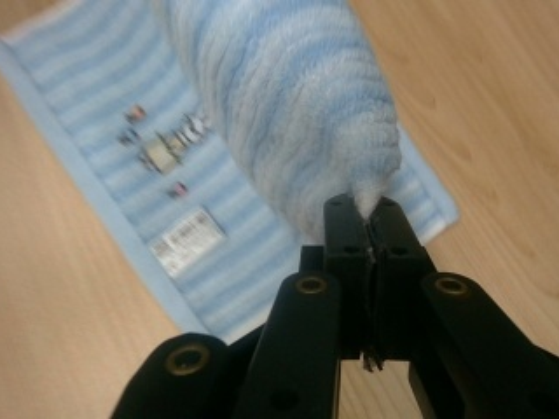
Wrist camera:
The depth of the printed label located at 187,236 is 244 millimeters.
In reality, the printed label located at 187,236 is 26 millimeters wide.
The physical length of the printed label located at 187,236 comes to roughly 42 millimeters.
